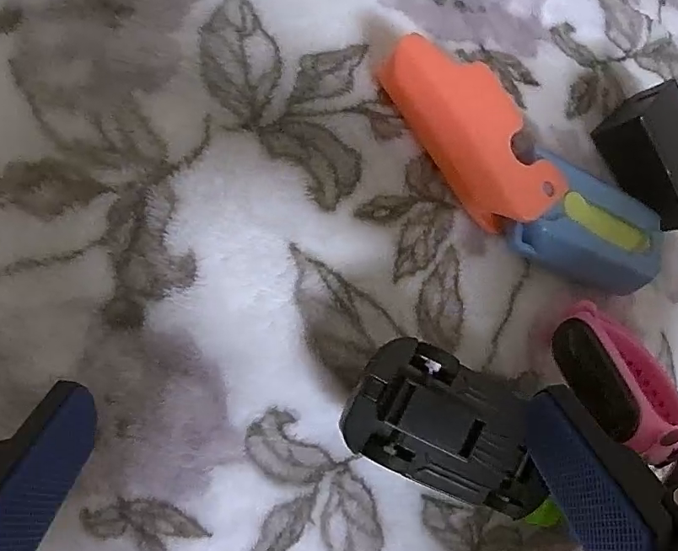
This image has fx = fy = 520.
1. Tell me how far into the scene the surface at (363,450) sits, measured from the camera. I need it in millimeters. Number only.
130
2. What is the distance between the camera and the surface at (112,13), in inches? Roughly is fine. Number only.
5
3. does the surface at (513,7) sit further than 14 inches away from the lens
No.
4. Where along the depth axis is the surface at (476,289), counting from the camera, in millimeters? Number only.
166
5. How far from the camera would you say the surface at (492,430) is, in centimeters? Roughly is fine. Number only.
13
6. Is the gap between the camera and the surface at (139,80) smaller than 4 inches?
No.
